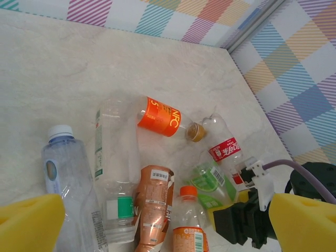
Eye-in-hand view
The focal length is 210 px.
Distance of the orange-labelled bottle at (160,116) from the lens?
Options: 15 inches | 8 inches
15 inches
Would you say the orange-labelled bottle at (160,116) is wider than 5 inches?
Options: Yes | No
No
